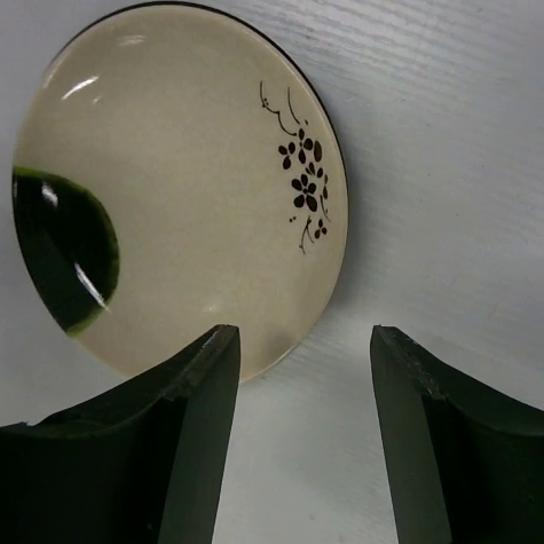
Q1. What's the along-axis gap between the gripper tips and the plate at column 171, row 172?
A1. About 3.1 in.

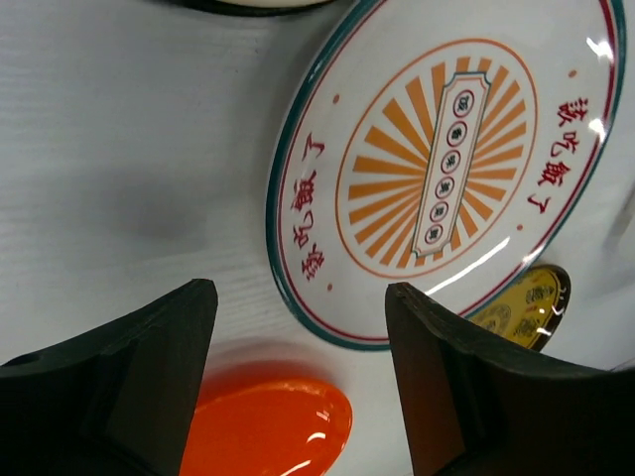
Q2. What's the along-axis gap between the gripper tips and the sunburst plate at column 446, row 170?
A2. About 2.7 in.

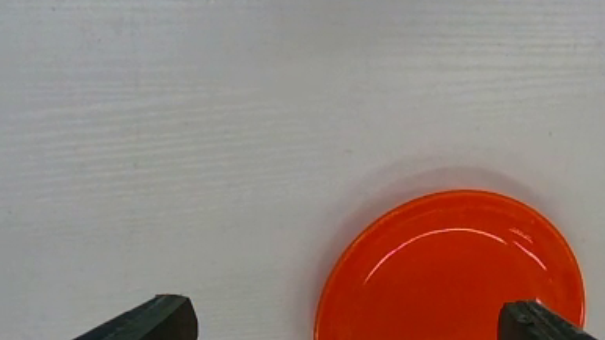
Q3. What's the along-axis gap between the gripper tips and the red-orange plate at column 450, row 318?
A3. About 3.8 in.

